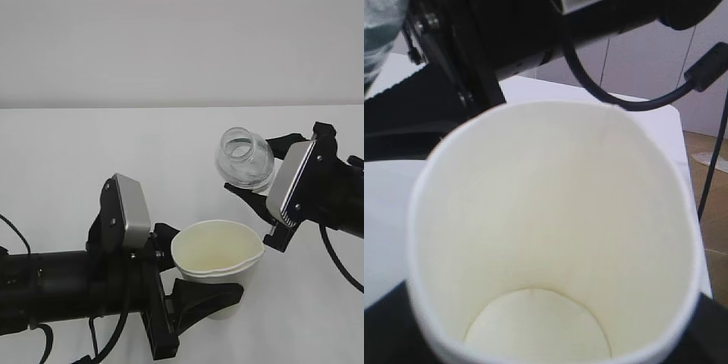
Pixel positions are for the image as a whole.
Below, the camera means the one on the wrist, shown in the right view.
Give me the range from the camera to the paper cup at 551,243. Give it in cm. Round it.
13 cm.
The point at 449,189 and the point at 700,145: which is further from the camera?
The point at 700,145.
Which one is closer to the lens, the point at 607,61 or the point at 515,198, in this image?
The point at 515,198.
